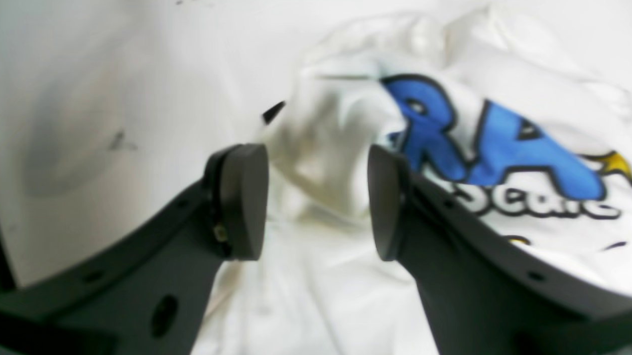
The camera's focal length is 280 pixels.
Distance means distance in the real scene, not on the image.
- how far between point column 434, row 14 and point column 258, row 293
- 24.0 centimetres
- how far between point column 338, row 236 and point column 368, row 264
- 2.8 centimetres
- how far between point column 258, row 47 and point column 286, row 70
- 2.7 centimetres
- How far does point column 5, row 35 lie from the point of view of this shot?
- 19.0 centimetres
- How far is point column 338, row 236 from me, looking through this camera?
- 17.8 centimetres
